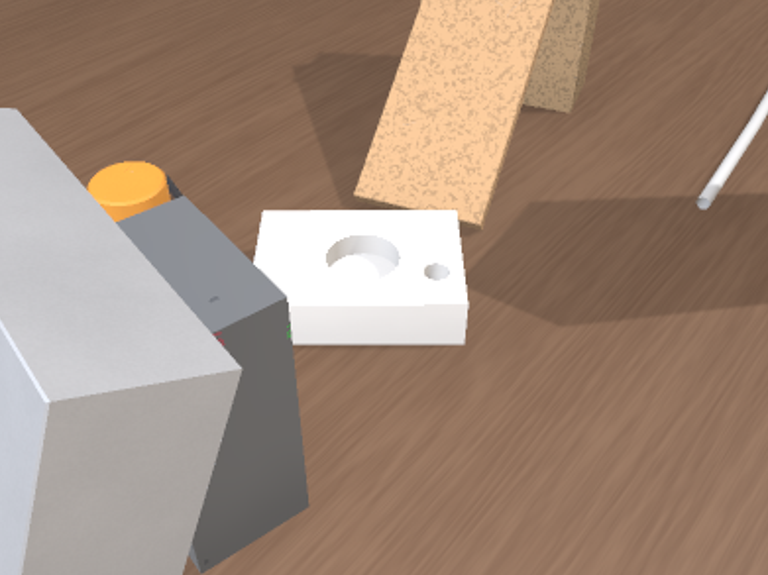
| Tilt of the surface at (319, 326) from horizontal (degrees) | 90 deg |
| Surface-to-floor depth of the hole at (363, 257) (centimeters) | 1.1 centimetres |
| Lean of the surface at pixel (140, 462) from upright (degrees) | 0 deg |
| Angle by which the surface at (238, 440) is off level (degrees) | 90 deg |
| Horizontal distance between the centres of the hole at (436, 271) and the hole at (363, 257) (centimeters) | 3.1 centimetres |
